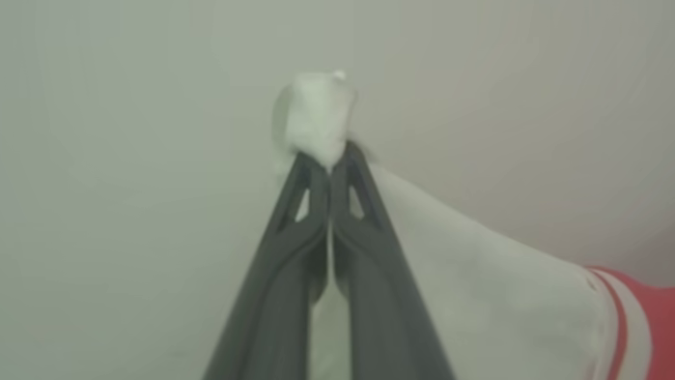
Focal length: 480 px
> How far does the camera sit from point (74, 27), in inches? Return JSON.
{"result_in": 10.3}
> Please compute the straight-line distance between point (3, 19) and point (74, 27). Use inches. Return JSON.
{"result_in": 1.4}
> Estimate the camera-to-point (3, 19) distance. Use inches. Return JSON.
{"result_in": 9.7}
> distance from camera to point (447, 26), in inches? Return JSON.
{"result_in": 12.6}
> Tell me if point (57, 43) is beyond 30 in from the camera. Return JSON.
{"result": false}
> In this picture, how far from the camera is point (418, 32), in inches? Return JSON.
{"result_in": 12.5}
